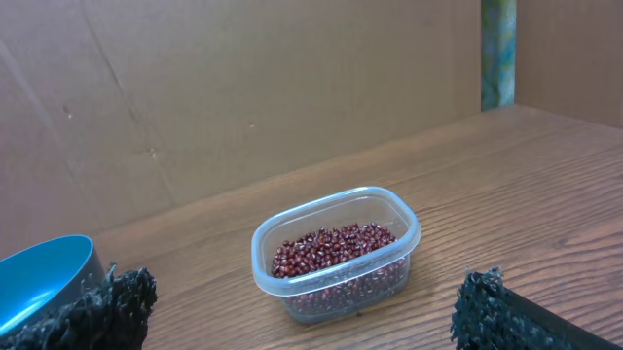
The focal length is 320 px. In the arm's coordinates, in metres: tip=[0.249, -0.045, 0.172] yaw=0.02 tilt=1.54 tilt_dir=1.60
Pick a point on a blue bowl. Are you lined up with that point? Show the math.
Blue bowl: at (44, 272)
Going straight down, the gripper lands: below the image
Gap right in the image ≈ -0.358 m
Gap up in the image ≈ 0.211 m
Image right, in the arm's axes = (cos(yaw), sin(yaw)) = (cos(0.02), sin(0.02)) = (1.000, 0.020)
Image up, in the arm's axes = (-sin(yaw), cos(yaw)) = (-0.020, 1.000)
Move = gap right * image right + gap up * image up = -0.358 * (1.000, 0.020) + 0.211 * (-0.020, 1.000) = (-0.362, 0.204) m
Target = tip + move = (0.249, -0.045) + (-0.362, 0.204) = (-0.113, 0.159) m
Length of the move = sqrt((-0.362)^2 + 0.204^2) = 0.416 m
Lined up (within 0.02 m)? 0.416 >= 0.02, so no
